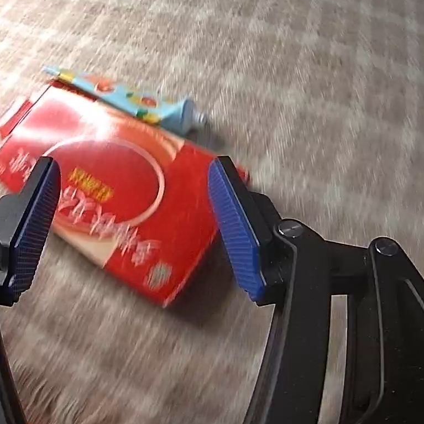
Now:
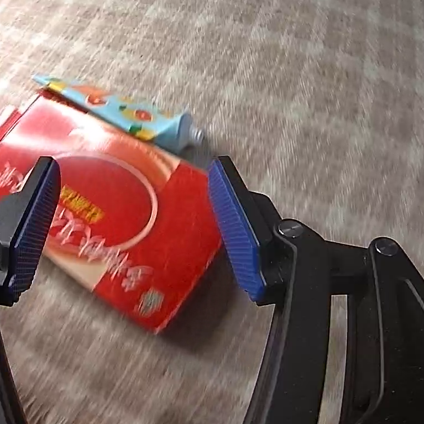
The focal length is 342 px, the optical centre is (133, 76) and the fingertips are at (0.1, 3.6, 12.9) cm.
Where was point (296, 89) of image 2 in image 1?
[292, 77]
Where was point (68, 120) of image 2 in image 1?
[76, 111]
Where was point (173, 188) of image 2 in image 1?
[178, 167]
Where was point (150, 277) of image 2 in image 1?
[158, 251]
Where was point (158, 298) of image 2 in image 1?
[167, 271]
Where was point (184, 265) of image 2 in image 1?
[190, 239]
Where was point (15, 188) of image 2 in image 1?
[26, 176]
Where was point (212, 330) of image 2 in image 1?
[219, 304]
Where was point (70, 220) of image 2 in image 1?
[82, 200]
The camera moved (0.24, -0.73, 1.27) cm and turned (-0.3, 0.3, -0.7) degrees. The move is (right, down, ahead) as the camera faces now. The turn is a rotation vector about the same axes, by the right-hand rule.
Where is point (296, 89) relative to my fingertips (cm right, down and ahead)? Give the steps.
Same point in image 1: (292, 77)
Lens distortion: too large to triangulate
Depth by eye ≈ 18.5 cm
Right of the camera ≈ 9.5 cm
Down from the camera ≈ 0.8 cm
Offset = (right, down, depth) - fingertips = (9.5, 0.8, 18.5) - (0.1, 3.6, 12.9) = (9.4, -2.8, 5.6) cm
Between the fingers? no
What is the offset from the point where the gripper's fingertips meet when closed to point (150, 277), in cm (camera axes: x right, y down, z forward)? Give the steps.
Same point in image 1: (158, 251)
Lens distortion: too large to triangulate
Depth by eye ≈ 12.7 cm
Right of the camera ≈ 0.7 cm
Down from the camera ≈ 8.5 cm
Offset = (right, down, depth) - fingertips = (0.7, 8.5, 12.7) - (0.1, 3.6, 12.9) = (0.6, 4.9, -0.2) cm
Between the fingers? no
